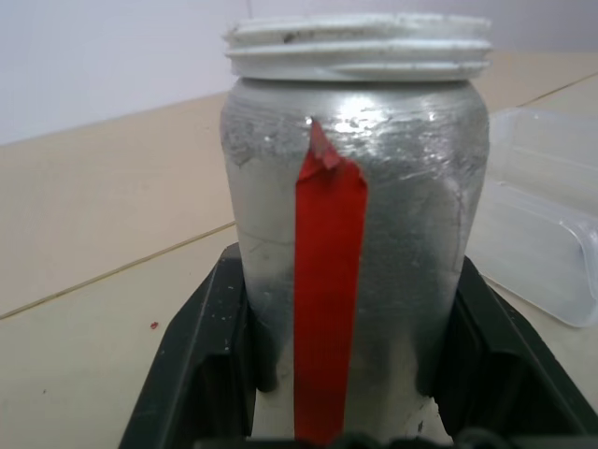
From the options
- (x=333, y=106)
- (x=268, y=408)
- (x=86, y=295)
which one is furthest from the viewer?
(x=86, y=295)

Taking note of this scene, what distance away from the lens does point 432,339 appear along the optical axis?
6.5 cm

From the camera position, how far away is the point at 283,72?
0.183ft

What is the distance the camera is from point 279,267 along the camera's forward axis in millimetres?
59

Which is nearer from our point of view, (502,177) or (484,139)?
(484,139)

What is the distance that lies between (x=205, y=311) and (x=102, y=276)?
175 millimetres

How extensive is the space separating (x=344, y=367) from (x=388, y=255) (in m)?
0.021

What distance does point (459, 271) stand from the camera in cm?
6.4

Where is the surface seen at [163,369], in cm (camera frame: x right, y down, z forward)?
(-2.1, 2.2, 5.6)

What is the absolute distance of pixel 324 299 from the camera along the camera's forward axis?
57 millimetres

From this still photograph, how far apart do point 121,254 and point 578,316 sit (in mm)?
236

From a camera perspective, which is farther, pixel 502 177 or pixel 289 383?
pixel 502 177

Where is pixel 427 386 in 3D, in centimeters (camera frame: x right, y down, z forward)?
(2.5, 3.2, 7.1)

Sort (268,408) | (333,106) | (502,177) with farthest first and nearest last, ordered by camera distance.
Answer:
(502,177) > (268,408) > (333,106)

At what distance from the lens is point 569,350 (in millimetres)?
135

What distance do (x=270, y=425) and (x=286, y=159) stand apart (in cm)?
5.7

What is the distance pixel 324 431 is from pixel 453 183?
50 millimetres

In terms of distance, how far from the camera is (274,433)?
0.078 meters

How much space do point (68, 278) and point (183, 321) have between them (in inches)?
7.38

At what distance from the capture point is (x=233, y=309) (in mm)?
64

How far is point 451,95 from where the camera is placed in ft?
0.186

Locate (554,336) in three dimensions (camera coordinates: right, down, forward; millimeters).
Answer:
(97, 43, 140)
